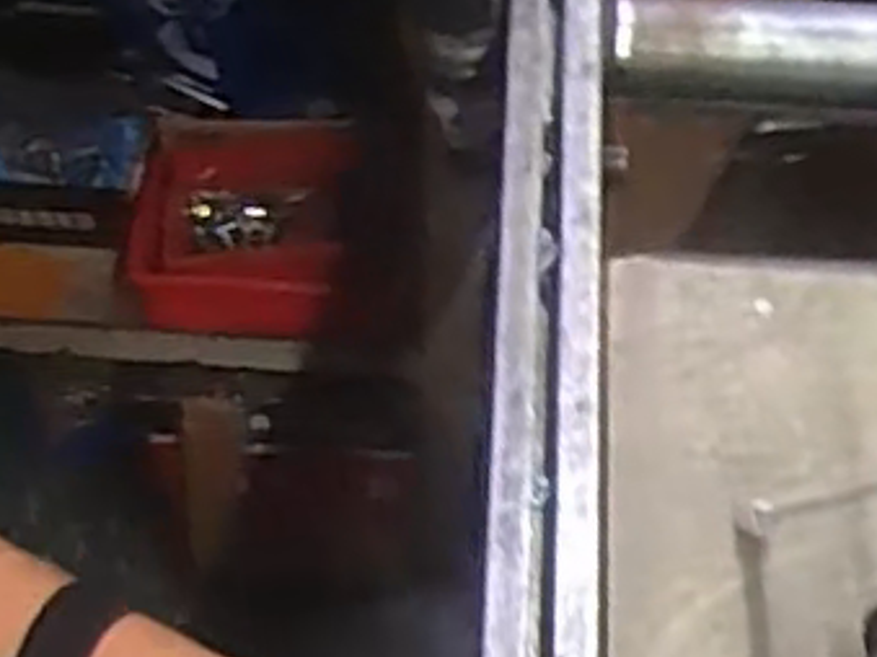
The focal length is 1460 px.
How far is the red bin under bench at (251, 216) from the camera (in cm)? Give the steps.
Opposite edges: (121, 252), (341, 252)
Physical span ≈ 15.2 cm
Span in pixels = 341 − 121 = 220 px
Depth = focal length × physical span ÷ span in pixels = 1460 × 15.2 ÷ 220 = 100.9 cm
